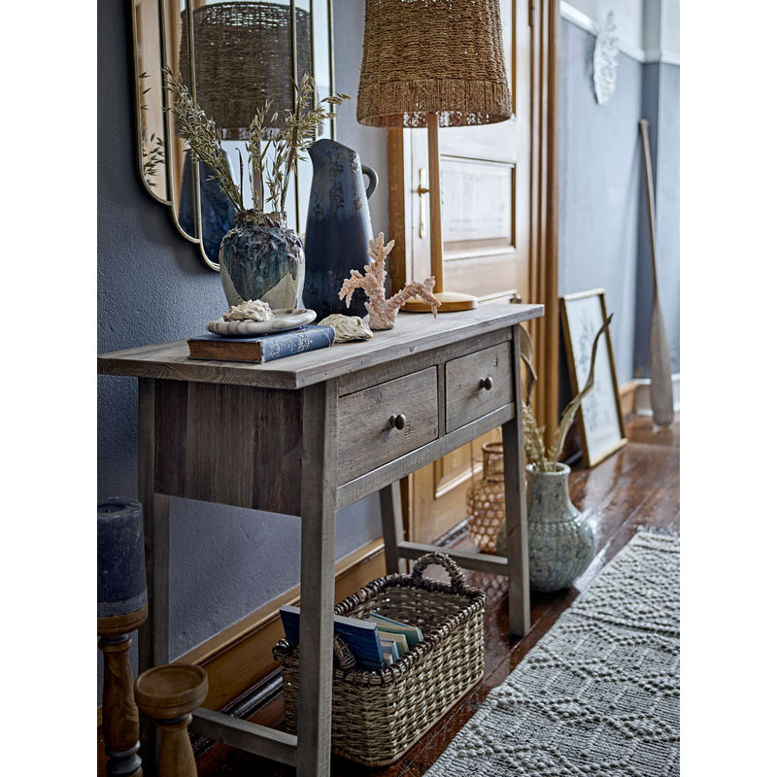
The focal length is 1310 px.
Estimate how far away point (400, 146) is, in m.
3.481
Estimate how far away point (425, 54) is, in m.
2.848
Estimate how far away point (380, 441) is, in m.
2.509
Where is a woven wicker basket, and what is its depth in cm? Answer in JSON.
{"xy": [409, 679], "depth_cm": 271.7}
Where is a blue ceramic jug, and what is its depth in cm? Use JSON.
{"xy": [337, 227], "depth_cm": 271.9}
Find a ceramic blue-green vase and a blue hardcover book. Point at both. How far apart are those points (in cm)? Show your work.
Ceramic blue-green vase: pixel (555, 531), depth ≈ 353.4 cm
Blue hardcover book: pixel (260, 344), depth ≈ 228.0 cm
Difference in the image plane ≈ 81.3 cm
Depth difference = 353.4 − 228.0 = 125.4 cm
Total distance = √(difference in the image plane² + depth difference²) = √(81.3² + 125.4²) = 149.4 cm
